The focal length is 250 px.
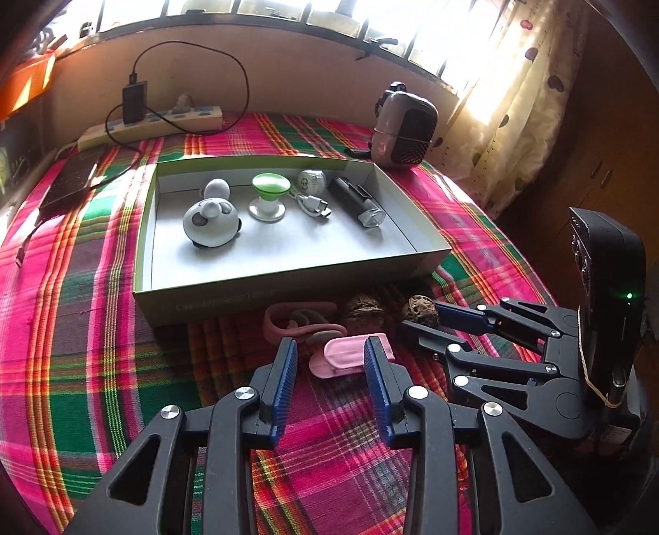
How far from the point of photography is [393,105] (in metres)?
0.297

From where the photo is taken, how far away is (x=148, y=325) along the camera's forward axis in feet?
0.412

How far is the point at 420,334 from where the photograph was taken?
15.6 cm

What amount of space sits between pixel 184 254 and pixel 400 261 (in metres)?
0.161

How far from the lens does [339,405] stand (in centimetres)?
13.3

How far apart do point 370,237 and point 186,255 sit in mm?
164

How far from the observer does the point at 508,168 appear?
630 mm

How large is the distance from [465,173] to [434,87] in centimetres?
29.1

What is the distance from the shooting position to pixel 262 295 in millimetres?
144

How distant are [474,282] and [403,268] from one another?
118 millimetres

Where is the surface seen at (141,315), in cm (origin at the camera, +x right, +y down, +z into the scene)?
(-11.9, 2.3, 12.7)

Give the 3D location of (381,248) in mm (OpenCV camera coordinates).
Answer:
(48, -29, 232)

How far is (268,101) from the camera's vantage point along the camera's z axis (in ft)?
1.379

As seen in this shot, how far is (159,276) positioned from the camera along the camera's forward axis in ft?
0.476

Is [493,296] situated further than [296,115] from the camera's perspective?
No

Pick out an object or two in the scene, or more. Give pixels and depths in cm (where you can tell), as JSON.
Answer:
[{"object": "white panda toy", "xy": [211, 222], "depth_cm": 16.9}, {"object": "box", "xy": [264, 292], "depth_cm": 14.3}, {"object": "plaid cloth", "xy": [82, 350]}, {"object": "green knob", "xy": [269, 194], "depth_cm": 18.9}, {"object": "cable", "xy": [312, 203]}, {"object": "pink clip", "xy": [345, 355], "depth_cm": 12.9}]

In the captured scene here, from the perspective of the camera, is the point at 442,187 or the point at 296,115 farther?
the point at 296,115

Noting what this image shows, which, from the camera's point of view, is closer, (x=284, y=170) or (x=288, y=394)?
(x=288, y=394)
